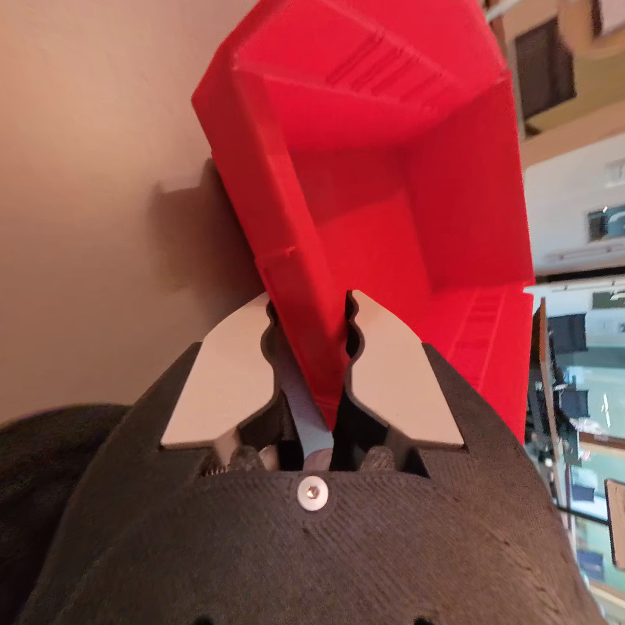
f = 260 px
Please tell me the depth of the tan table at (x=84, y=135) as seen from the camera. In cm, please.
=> 9
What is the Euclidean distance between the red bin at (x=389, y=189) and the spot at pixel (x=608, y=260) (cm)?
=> 520
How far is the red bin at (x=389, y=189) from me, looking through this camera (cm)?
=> 26
